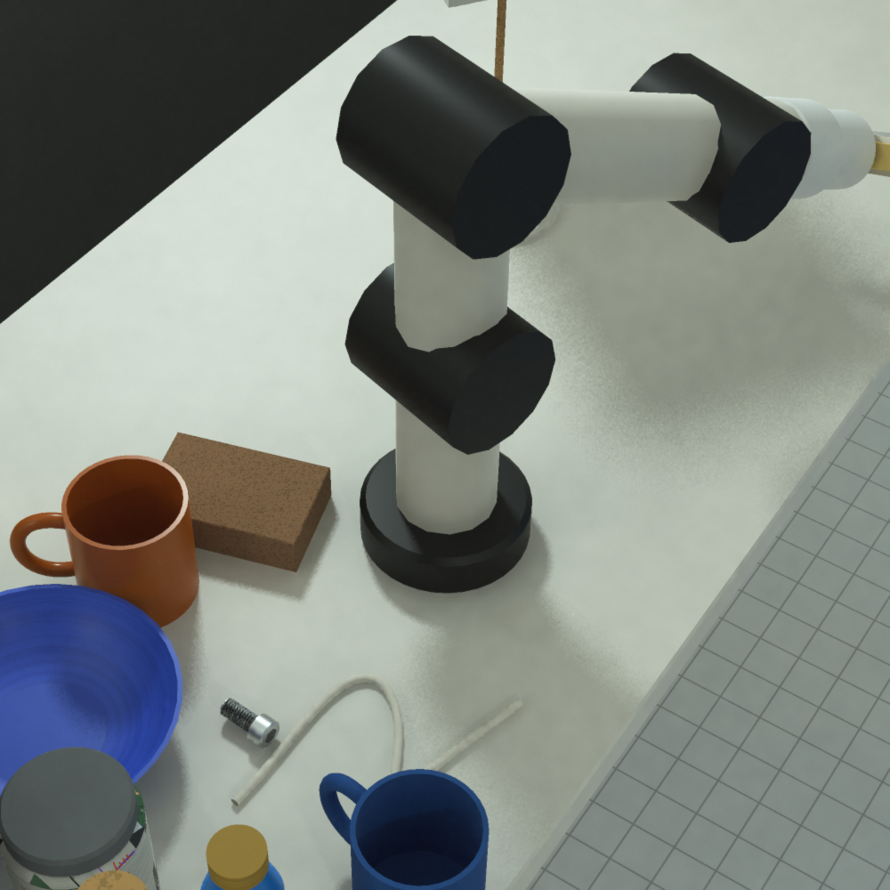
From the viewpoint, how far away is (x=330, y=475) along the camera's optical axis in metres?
1.209

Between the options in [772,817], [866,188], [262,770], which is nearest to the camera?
[262,770]

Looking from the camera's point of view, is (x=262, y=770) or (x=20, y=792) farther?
(x=262, y=770)

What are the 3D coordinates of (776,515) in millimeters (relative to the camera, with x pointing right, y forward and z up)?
(223, 1220, -48)

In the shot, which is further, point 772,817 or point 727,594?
point 772,817

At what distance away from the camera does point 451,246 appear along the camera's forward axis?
980 mm

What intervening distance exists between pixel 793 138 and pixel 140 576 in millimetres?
482

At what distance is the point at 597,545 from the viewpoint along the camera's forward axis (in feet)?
3.933

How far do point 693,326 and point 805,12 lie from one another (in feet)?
1.421

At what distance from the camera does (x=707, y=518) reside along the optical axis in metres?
1.216

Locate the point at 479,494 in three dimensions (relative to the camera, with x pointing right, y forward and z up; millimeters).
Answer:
(22, 1141, -31)

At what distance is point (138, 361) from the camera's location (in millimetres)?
1309

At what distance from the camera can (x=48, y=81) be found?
1533 mm

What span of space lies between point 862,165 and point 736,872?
1.076 metres

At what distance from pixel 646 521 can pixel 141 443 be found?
0.351 metres

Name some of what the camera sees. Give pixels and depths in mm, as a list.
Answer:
- box (250, 500): 1181 mm
- mug (410, 831): 1021 mm

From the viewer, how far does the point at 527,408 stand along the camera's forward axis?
3.580 feet

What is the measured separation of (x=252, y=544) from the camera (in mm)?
1170
